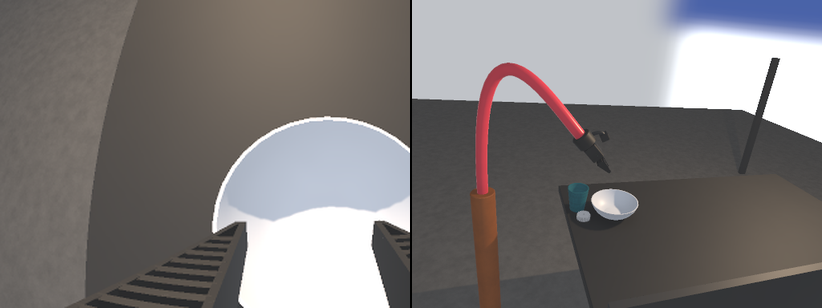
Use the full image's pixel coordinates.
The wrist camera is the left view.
Looking at this photo, would you say pixel 378,66 is nearer to the camera than pixel 226,203? Format: JSON

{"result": false}

Along the viewing direction, how far away is the bowl at 324,224, in cm? Format: JSON

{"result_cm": 26.9}

For the log: distance between pixel 98,226 and the bowl at 324,224, in cm? Format: JSON

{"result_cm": 22.6}

Is pixel 98,226 at less than 20 cm from the camera? Format: JSON

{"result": false}

Next: pixel 0,296 or pixel 371,115, which is closer to the camera? Format: JSON

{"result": "pixel 371,115"}

Please report the distance between the lens and pixel 276,161. Give it in cm. Format: JSON

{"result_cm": 27.7}

Range to pixel 309,248, in cm? Format: JSON

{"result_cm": 26.4}

